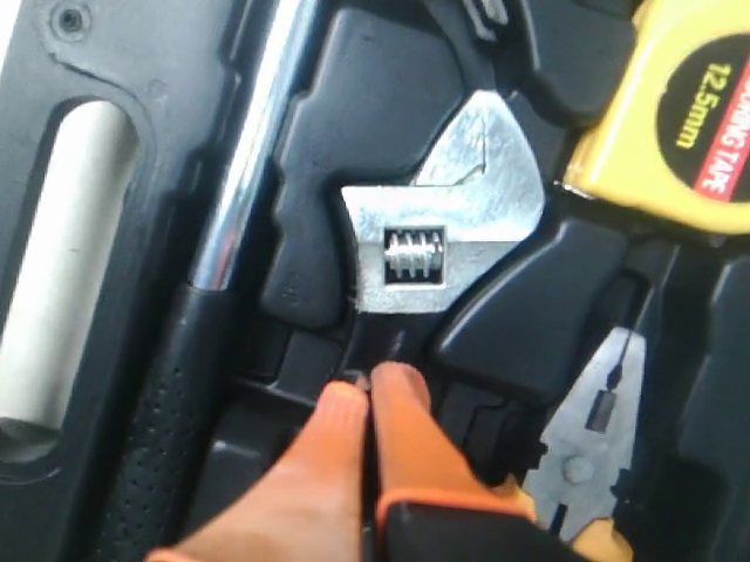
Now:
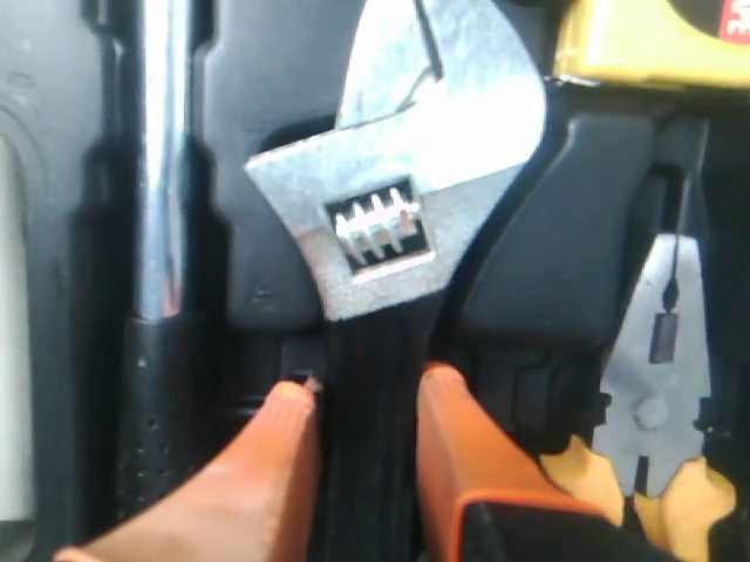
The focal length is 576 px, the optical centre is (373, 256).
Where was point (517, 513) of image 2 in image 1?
on the gripper
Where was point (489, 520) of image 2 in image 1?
on the gripper
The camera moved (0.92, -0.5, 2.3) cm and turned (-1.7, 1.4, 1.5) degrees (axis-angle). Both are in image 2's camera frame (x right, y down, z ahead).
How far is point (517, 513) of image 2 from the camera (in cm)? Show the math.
In image 1: it moves with the camera, so can't triangulate
Depth ≈ 6.9 cm
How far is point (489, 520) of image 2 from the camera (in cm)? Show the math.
In image 1: it moves with the camera, so can't triangulate
Depth ≈ 6.7 cm
